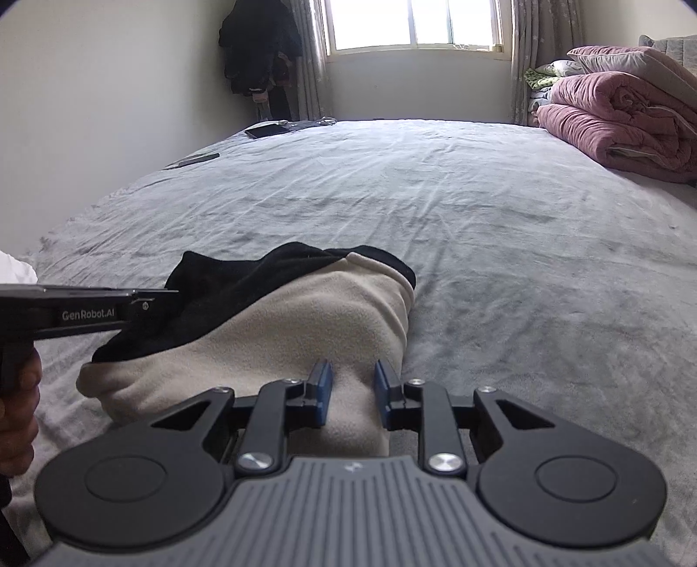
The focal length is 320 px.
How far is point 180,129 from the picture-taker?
1.742m

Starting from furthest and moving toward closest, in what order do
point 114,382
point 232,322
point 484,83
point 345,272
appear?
point 484,83 > point 345,272 > point 232,322 > point 114,382

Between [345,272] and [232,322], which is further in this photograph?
[345,272]

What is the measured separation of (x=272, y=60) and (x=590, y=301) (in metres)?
2.505

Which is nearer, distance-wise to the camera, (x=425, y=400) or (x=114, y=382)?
(x=425, y=400)

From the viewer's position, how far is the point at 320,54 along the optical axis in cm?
203.9

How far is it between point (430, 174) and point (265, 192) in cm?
30.8

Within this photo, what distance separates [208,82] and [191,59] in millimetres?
255

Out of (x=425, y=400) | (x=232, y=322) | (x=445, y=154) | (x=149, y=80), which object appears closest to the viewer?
(x=425, y=400)

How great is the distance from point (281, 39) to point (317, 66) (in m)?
0.367

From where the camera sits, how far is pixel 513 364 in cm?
20.0

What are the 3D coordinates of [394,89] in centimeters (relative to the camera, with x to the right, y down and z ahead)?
(34.2, -156.6, 217.5)

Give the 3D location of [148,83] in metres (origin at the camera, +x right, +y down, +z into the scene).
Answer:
(-1.226, -1.253, 1.386)

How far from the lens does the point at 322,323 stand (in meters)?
0.189

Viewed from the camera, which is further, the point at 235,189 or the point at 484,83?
the point at 484,83

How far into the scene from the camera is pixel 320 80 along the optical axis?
214.5 centimetres

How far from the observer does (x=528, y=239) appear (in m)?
0.344

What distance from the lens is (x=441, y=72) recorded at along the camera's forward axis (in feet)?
6.574

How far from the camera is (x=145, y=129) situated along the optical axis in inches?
58.25

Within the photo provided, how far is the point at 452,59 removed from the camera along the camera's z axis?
6.306ft

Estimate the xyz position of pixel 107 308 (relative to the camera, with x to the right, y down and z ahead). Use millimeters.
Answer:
(-125, 10, 133)

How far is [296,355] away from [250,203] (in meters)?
0.406

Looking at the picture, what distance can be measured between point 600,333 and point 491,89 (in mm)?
2459
